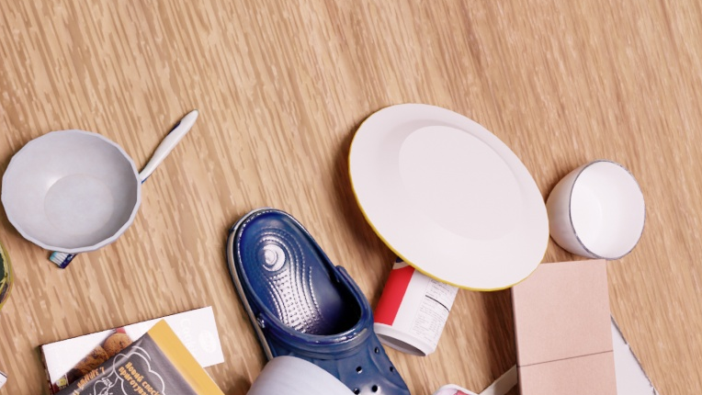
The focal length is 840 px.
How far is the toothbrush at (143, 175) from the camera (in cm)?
74.3
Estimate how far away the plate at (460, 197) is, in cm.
85.1
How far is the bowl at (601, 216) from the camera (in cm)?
97.3
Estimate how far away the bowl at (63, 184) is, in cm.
70.1
